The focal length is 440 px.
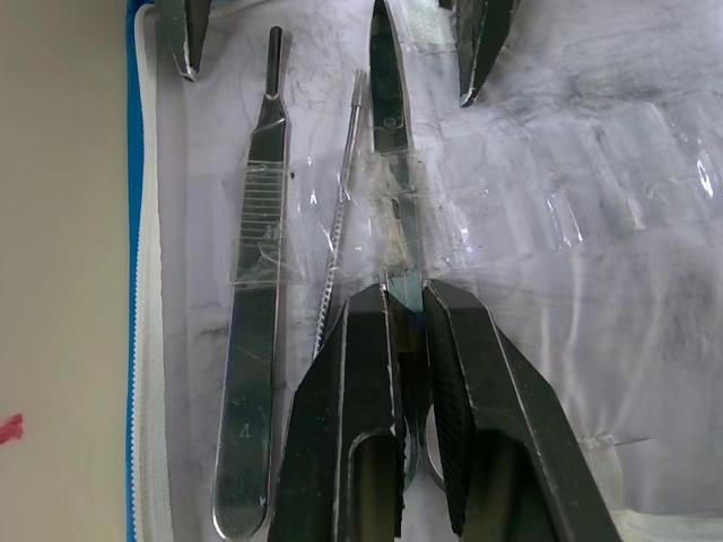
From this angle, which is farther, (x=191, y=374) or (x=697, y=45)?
(x=697, y=45)

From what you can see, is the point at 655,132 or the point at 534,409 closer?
the point at 534,409

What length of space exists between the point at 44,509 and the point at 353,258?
0.299ft

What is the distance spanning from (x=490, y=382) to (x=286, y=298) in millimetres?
55

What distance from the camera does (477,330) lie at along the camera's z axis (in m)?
0.080

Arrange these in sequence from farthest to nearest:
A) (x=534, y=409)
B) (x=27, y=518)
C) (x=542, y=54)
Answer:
(x=542, y=54)
(x=27, y=518)
(x=534, y=409)

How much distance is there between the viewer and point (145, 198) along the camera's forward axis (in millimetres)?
108

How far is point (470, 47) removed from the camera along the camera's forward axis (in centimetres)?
11.5

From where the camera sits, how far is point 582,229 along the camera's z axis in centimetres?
10.9

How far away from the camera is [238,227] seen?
0.111 m

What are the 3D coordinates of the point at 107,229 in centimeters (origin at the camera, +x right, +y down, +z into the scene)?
(-6.7, -1.0, 11.5)

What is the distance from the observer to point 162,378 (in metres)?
0.099

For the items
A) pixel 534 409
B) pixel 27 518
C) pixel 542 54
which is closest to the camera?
pixel 534 409

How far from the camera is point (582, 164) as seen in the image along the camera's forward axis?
4.49 inches

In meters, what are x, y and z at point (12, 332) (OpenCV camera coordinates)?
(-0.087, 0.016, 0.107)

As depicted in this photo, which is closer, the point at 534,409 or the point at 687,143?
the point at 534,409

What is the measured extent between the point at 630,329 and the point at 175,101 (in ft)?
0.429

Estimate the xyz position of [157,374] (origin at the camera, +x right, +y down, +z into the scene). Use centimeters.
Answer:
(-4.6, 2.4, 9.9)

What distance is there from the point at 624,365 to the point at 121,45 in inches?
6.42

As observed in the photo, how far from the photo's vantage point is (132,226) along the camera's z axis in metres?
0.114

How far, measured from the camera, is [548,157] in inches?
4.55

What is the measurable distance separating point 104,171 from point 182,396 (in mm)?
66

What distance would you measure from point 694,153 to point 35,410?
0.180 meters
